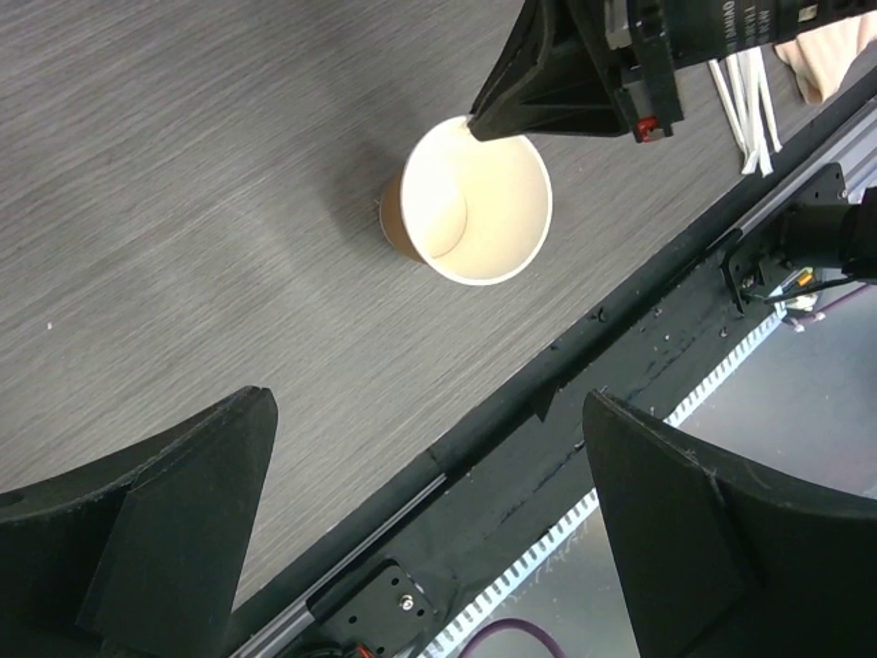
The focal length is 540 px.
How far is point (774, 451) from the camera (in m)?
0.622
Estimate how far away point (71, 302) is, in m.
0.295
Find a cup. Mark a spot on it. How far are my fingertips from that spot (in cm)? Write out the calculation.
Where the fingertips would meet: at (427, 398), depth ≈ 14.9 cm
Cup: at (467, 206), depth ≈ 32.8 cm
Forward = object depth - fingertip depth = 32.8 - 14.9 = 17.9 cm
Right of the fingertips ≈ 2.0 cm
Down from the fingertips ≈ -9.5 cm
Distance = √(forward² + right² + down²) = √(17.9² + 2.0² + (-9.5)²) = 20.4 cm
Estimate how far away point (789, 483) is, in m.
0.082
